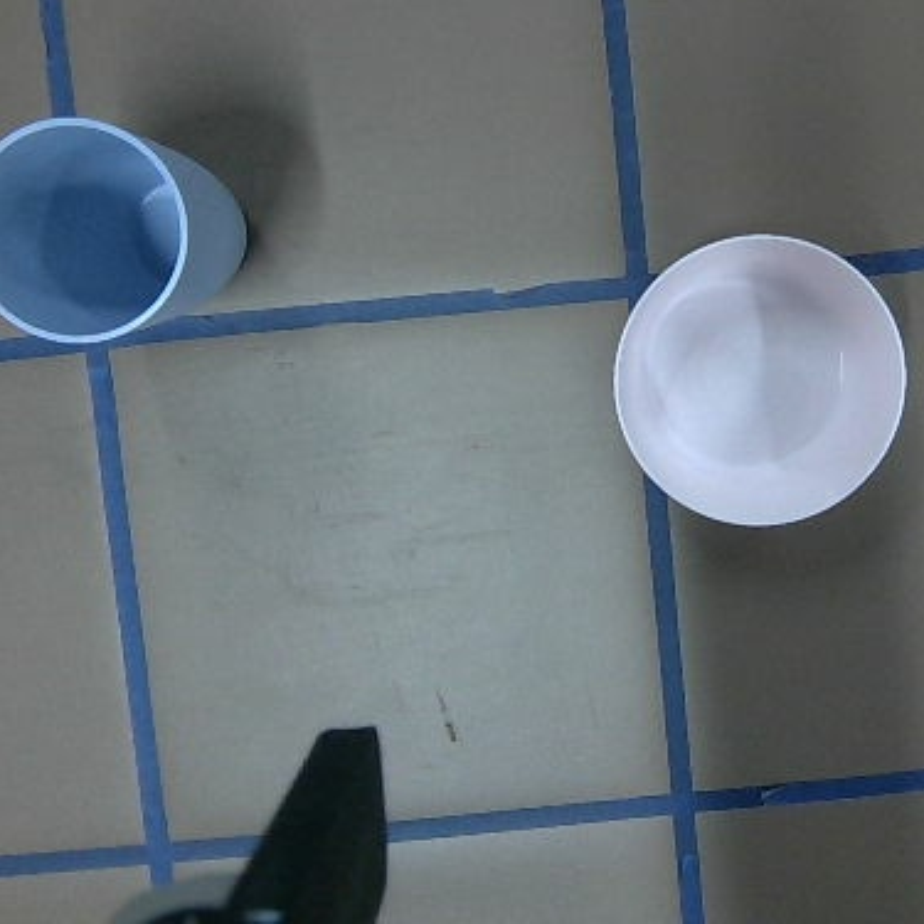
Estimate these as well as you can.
Compute the x-y correction (gripper frame, no approach) needed to point the gripper at the cup near (99, 232). Use cm. -> Correction is 24.0 cm left and 6.5 cm up.
How far does the TCP still need to travel forward to reach the level of the cup near (99, 232) (cm)? -> 32.8 cm ahead.
